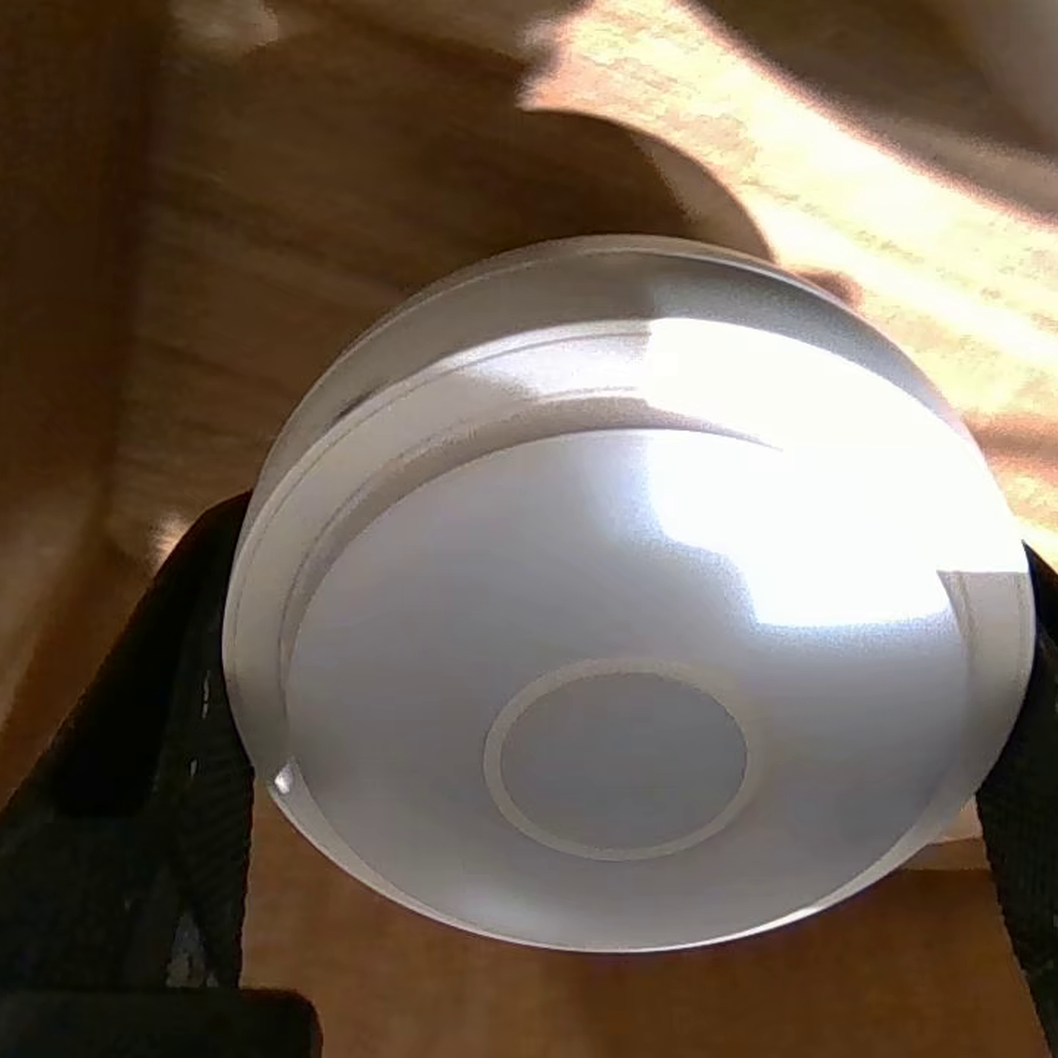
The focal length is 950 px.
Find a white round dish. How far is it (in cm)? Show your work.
Location: (629, 629)
Opposite edges: (250, 508), (1023, 691)
Size in pixels = sqrt((1023 - 250)^2 + (691 - 508)^2) = 794 px
Real size: about 6.9 cm
Depth = focal length * real size / size in pixels = 950 * 6.9 / 794 = 8.3 cm
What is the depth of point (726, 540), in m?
0.07
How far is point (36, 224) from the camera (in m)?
0.11
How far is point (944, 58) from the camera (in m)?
0.12
